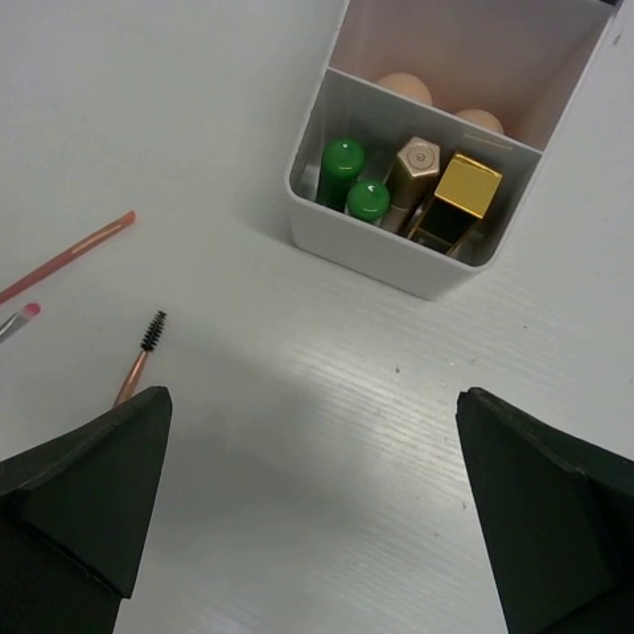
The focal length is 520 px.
Counting only the direction the gripper points, the salmon-pink pencil at 126,221 is ahead of the jaw tips by 146 millimetres.
Relative to the gripper, the green bottle at 344,157 is on the right.
The distance separating the white divided box at 507,58 from the fingertips is 182 millimetres.
The makeup brush at 152,333 lies roughly 150 millimetres from the fingertips.
I need to move sideways to line up with the salmon-pink pencil at 126,221, and the move is 102 millimetres left.
Along where the gripper points, the separation between its tips and the green bottle at 344,157 is 113 millimetres.
